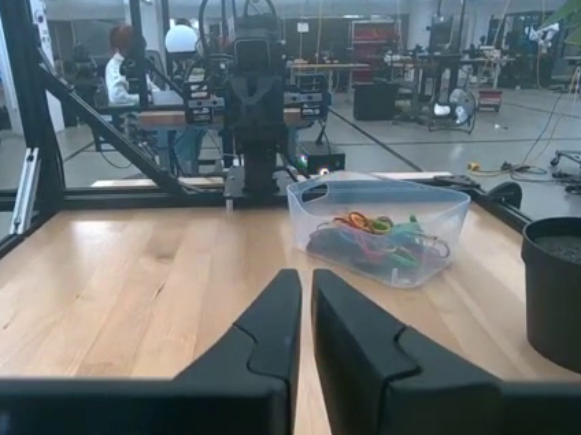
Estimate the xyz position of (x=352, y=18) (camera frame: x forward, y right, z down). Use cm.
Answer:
(430.9, 58.5, -190.1)

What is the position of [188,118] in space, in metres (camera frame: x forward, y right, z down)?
(0.593, -0.138, -0.134)

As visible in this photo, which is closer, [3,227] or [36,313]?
[36,313]

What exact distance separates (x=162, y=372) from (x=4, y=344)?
6.24 inches

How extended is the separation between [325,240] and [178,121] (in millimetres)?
1525

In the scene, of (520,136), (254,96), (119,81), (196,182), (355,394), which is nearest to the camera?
(355,394)

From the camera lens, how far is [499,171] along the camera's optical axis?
12.497 feet

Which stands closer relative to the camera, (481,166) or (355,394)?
(355,394)

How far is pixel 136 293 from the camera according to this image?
1.560 ft

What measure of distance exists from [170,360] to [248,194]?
1.327ft

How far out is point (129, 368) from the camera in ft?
1.18

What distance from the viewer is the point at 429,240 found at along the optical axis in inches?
20.18

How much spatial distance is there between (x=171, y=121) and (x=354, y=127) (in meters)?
2.92

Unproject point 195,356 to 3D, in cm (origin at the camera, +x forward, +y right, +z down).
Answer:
(37.6, -8.3, 12.0)

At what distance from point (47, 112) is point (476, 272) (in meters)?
0.66

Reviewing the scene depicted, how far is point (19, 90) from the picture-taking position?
654 mm

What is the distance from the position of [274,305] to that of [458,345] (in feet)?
1.19

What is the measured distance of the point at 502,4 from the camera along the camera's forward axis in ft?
14.58

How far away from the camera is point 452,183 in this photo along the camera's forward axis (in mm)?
810

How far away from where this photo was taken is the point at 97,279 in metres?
0.51

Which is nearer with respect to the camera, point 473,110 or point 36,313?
point 36,313

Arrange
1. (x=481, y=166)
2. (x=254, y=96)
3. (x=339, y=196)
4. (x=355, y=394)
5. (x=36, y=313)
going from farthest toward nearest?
1. (x=481, y=166)
2. (x=339, y=196)
3. (x=254, y=96)
4. (x=36, y=313)
5. (x=355, y=394)

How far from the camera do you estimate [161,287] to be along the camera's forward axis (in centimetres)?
49.0
